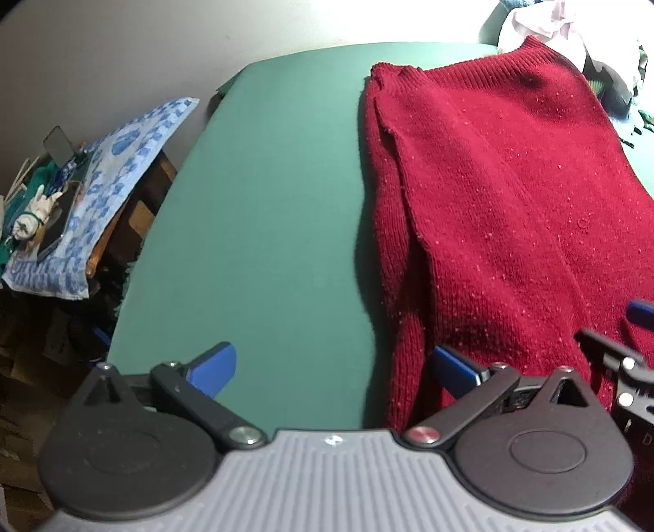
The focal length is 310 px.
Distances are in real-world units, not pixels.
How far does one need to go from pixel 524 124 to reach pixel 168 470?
392 millimetres

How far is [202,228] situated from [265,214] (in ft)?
0.21

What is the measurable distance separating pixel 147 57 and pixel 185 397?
0.75 metres

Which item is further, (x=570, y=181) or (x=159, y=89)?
(x=159, y=89)

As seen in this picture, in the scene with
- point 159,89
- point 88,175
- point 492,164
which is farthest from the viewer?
point 159,89

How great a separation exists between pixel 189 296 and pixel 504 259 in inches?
9.35

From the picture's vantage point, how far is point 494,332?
147 millimetres

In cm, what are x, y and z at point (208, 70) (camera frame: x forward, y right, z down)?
(51.9, -29.4, -44.8)

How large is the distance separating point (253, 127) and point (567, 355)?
399mm

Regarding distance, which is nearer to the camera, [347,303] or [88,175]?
[347,303]

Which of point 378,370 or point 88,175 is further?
point 88,175

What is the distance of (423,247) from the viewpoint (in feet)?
0.61

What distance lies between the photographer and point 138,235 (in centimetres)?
49.0

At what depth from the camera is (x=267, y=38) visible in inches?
18.88

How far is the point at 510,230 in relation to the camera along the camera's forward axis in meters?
0.19

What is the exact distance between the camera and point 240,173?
0.30m

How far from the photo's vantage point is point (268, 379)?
7.41 inches

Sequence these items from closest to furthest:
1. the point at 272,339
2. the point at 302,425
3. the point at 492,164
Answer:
the point at 302,425 → the point at 272,339 → the point at 492,164

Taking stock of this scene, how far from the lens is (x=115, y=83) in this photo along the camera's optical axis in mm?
478

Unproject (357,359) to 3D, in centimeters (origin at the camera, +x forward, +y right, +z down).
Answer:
(18.8, 0.9, 5.3)

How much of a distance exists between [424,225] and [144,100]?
0.74 metres

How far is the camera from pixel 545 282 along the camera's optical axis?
168 mm

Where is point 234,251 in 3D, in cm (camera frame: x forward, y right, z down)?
(24.7, -9.1, -2.0)
